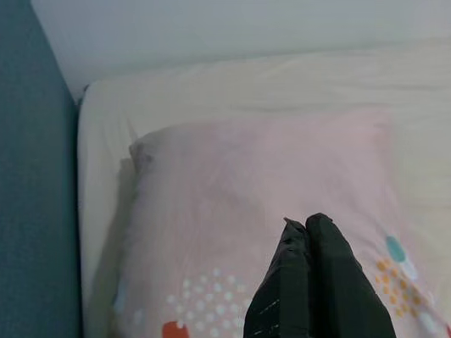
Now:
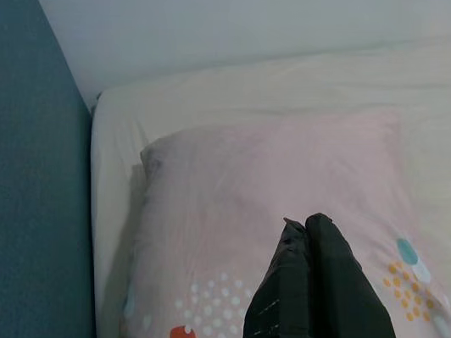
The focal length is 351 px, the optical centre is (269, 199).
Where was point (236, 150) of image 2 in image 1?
[229, 146]
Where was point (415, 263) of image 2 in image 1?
[403, 260]
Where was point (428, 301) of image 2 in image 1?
[415, 297]
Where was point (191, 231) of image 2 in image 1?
[183, 227]
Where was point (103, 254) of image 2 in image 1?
[91, 249]
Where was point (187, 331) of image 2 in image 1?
[180, 326]
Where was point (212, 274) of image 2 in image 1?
[204, 269]
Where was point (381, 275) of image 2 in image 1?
[370, 272]
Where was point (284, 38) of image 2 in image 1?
[275, 35]
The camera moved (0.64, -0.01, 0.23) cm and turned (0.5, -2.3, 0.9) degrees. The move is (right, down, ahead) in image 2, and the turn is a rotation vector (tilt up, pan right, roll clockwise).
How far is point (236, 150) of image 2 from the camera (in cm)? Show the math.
In image 1: (229, 146)
Lens distortion: small
Corrected for the turn = (229, 146) rotated by (-0.5, 2.3, -0.9) degrees = (242, 150)
Disparity in x = 242 - 236 = 6 px, too small to triangulate
Depth by eye ~ 41.3 cm
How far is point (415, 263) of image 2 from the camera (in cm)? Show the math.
In image 1: (403, 260)
Lens distortion: small
Corrected for the turn = (403, 260) rotated by (-0.5, 2.3, -0.9) degrees = (421, 262)
Disparity in x = 421 - 415 = 6 px, too small to triangulate
Depth by eye ~ 33.7 cm
